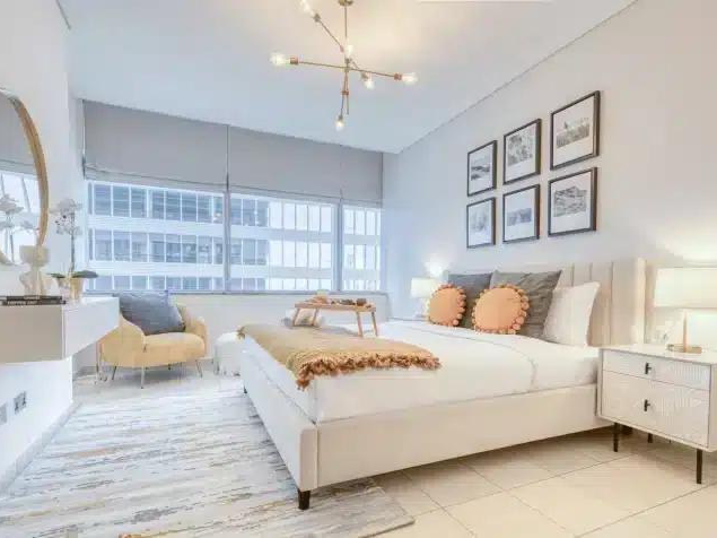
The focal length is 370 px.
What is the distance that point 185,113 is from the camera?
164 inches

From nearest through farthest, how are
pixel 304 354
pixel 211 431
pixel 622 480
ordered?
pixel 304 354 < pixel 622 480 < pixel 211 431

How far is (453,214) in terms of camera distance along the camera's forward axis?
4309mm

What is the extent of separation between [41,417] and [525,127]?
4169 mm

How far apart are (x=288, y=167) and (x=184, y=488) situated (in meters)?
4.14

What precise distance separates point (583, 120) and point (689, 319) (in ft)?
5.06

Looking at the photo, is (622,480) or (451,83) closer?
(622,480)

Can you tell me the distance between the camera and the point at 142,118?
4.25m

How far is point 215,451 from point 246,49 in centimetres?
298

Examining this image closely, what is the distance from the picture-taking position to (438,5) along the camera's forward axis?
255cm

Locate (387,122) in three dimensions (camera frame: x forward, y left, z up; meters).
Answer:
(4.41, -0.33, 1.73)

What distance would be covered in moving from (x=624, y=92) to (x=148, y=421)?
158 inches

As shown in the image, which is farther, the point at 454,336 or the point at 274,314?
the point at 274,314

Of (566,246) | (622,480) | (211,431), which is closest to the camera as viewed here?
(622,480)

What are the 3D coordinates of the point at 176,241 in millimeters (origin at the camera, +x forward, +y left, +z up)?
(4591, 2313, 349)

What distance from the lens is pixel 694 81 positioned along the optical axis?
230 centimetres

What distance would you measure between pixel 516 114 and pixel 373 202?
2632 millimetres

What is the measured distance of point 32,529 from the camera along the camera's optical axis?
4.66ft

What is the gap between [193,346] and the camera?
11.4 ft

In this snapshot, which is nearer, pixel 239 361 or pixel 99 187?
pixel 239 361

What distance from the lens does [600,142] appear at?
2.78m

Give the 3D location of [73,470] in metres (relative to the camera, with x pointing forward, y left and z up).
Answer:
(1.87, 1.49, -1.06)

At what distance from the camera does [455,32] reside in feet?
9.28
